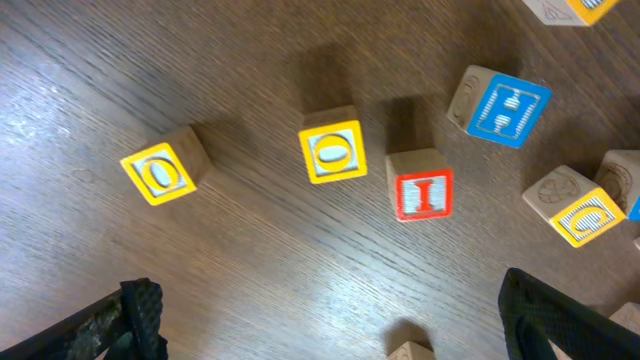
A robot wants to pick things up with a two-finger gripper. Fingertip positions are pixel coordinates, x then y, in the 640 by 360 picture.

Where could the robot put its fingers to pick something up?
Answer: [[369, 182], [456, 169]]

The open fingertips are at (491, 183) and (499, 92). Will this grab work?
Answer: No

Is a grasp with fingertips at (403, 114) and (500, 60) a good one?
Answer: No

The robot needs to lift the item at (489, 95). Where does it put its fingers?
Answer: [[416, 96], [551, 106]]

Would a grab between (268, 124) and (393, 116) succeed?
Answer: Yes

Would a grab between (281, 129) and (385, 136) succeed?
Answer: Yes

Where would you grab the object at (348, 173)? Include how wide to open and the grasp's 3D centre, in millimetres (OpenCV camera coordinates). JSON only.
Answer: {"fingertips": [[289, 145], [379, 127]], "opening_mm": 52, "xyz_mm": [8, -25, 186]}

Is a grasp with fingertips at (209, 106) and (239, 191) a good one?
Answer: No

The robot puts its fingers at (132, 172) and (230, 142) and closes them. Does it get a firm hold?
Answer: Yes

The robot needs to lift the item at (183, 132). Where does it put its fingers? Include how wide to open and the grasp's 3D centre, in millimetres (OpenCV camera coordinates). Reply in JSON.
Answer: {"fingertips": [[151, 95], [211, 206]], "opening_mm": 74, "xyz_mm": [-81, -16, 193]}

